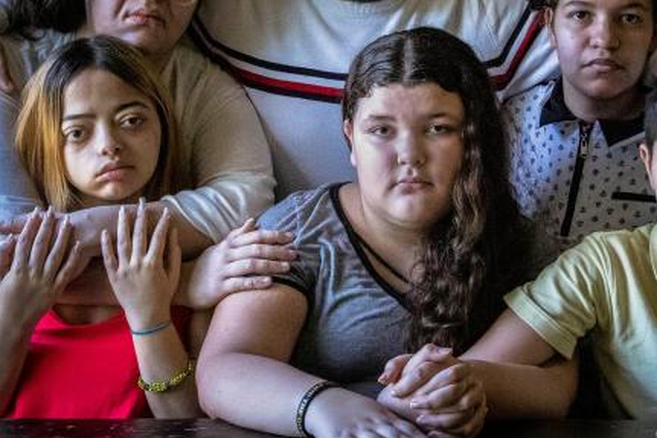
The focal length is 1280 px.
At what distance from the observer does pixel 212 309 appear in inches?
75.1

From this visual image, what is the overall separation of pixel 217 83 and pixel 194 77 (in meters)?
0.04

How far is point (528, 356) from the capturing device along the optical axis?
173 cm

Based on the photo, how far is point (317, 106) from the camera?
2.33 m

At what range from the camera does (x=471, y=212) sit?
1.80 metres

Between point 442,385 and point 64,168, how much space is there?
31.2 inches

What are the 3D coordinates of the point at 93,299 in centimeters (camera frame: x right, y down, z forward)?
(-36, 12, 200)

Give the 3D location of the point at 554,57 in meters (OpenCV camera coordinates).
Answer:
(0.42, -0.30, 2.33)

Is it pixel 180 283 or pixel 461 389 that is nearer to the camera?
pixel 461 389

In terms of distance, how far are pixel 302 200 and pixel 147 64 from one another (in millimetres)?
356

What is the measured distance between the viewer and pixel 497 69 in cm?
235

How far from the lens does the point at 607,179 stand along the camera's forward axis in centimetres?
202

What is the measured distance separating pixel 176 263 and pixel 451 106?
0.46m

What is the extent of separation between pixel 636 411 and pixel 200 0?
115 centimetres

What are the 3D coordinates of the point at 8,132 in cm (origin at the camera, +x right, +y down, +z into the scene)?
(-51, -14, 210)

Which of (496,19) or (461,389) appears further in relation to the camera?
(496,19)

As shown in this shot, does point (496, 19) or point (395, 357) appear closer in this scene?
point (395, 357)

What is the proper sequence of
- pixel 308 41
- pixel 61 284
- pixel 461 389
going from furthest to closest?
pixel 308 41, pixel 61 284, pixel 461 389

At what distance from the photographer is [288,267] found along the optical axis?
1.81 meters

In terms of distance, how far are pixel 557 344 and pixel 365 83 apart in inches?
17.9

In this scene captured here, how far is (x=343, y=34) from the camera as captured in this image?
2.38 meters

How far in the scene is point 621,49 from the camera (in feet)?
6.49

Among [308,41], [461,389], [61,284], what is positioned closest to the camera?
[461,389]
